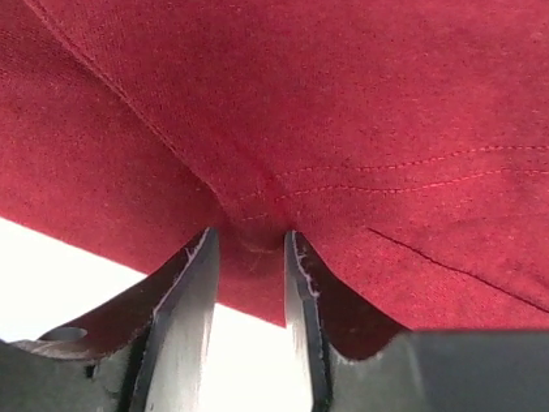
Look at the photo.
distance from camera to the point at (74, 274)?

169 millimetres

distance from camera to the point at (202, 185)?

145 millimetres

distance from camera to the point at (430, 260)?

159 millimetres

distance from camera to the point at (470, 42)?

113 millimetres

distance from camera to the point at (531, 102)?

121 millimetres

